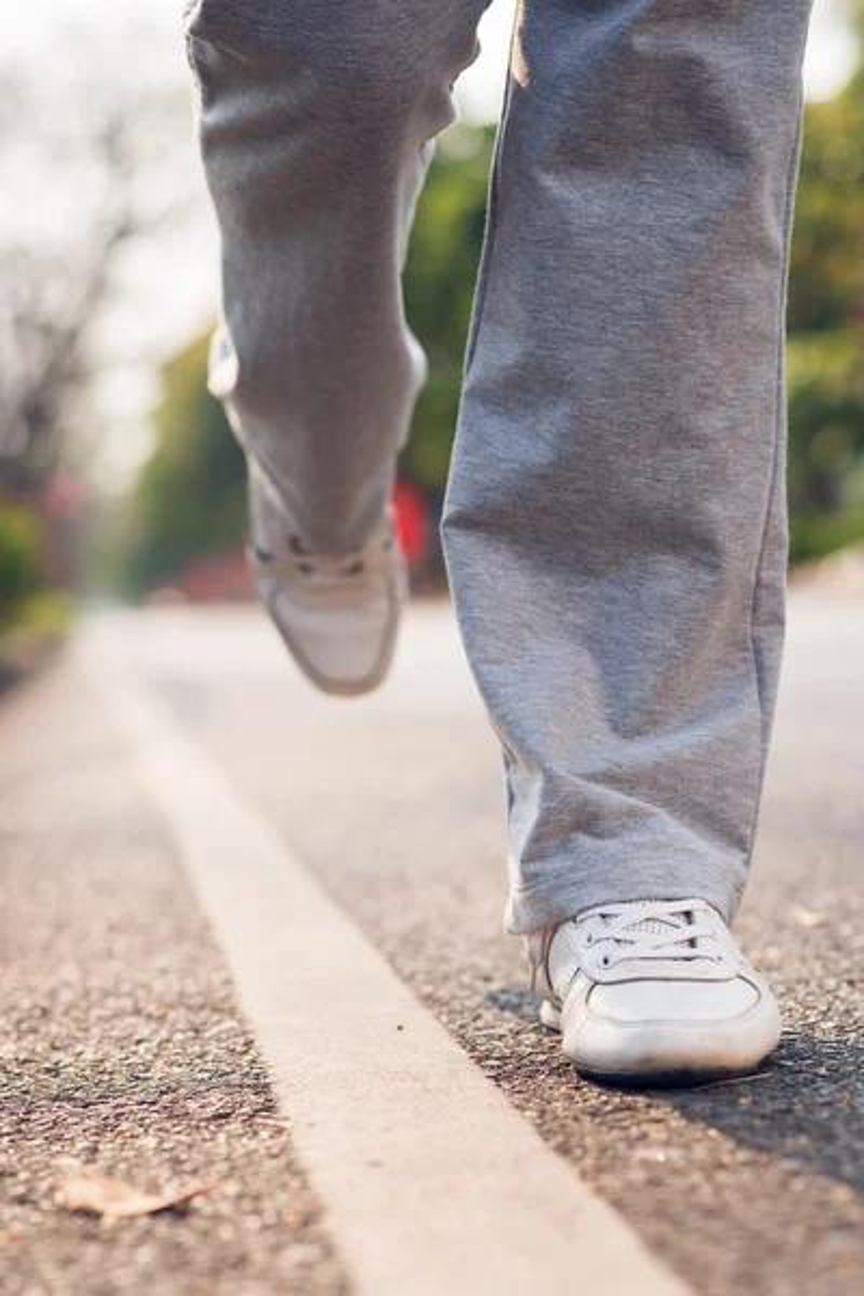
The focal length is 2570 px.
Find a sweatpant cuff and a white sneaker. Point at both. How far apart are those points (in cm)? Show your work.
Sweatpant cuff: at (621, 891), depth ≈ 130.1 cm
White sneaker: at (653, 994), depth ≈ 126.0 cm
Offset across the image ≈ 4.9 cm
Depth offset = 130.1 − 126.0 = 4.1 cm
Distance = √(offset across the image² + depth offset²) = √(4.9² + 4.1²) = 6.4 cm
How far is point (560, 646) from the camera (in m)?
1.35
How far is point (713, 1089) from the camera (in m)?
1.23
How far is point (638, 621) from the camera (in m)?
1.35
